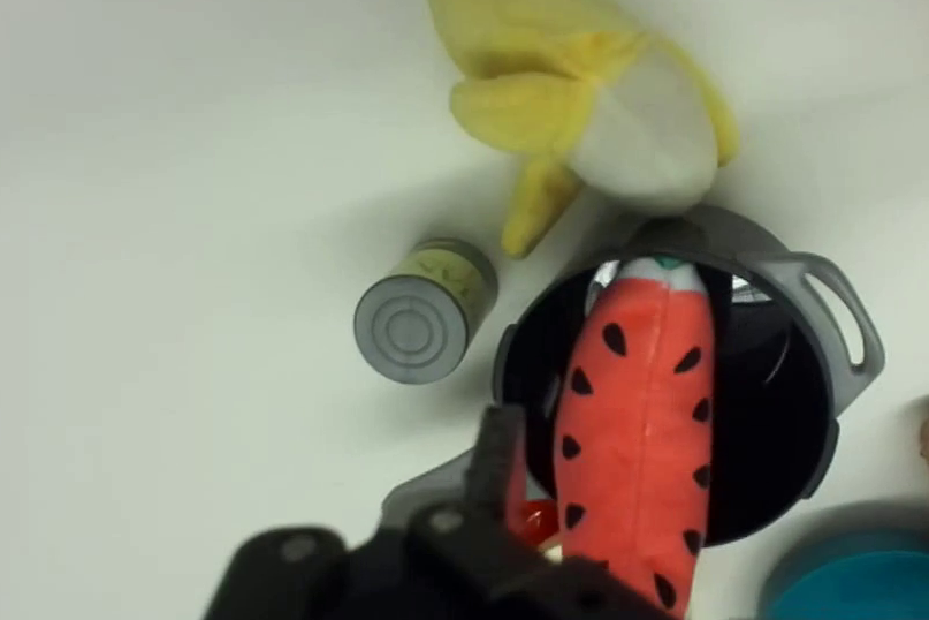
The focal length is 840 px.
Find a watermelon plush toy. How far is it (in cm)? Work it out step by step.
Location: (634, 413)
Edges: (556, 428), (711, 441)
Apparent span = sqrt((711 - 556)^2 + (441 - 428)^2) = 156 px
Real span: about 5.2 cm
Distance from the camera = focal length * real span / apparent span = 840 * 5.2 / 156 = 28.0 cm
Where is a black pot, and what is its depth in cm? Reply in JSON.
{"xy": [789, 378], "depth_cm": 33.5}
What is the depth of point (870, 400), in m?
0.375
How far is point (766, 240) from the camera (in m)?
0.309
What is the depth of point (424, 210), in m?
0.364
